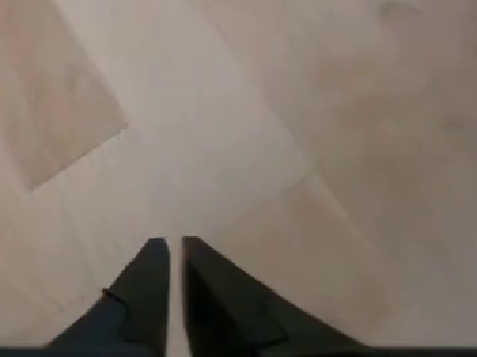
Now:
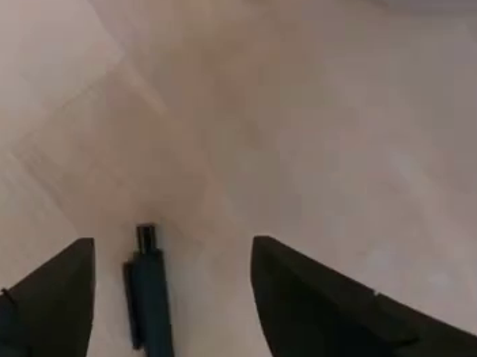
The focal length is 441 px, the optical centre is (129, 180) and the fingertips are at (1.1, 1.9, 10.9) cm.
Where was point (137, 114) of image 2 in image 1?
[320, 223]
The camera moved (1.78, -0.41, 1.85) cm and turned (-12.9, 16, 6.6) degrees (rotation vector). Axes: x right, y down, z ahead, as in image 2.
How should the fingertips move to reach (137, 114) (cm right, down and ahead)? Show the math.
In image 1: (320, 223)
Lens distortion: small
Without the rotation = (320, 223) rotated by (12.9, -16, -6.6) degrees = (185, 109)
Shift in x = 185 - 137 = 48 px
Pixels from centre = 185 - 129 = 56 px
Depth = (focal length * move right - pixels from centre * move ahead) / shift = (441 * 1.78 - 56 * 1.85) / 48 = (784.98 - 103.6) / 48 = 681.38 / 48 = 14.2 cm
Right of the camera = (x - centre x) * depth / focal length = (137 - 129) * 14.2 / 441 = 0.3 cm
Down from the camera = (y - centre y) * depth / focal length = (114 - 180) * 14.2 / 441 = -2.1 cm
From the fingertips = (right, down, depth) - fingertips = (0.3, -2.1, 14.2) - (1.1, 1.9, 10.9) = (-0.8, -4.0, 3.3) cm
If I closed now, would that point be between the fingertips? no
